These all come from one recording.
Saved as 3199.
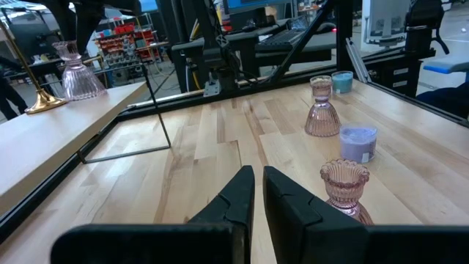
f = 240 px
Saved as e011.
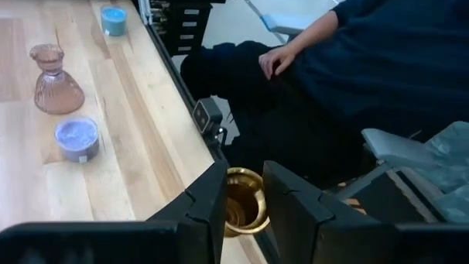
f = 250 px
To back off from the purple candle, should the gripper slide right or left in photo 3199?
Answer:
Left
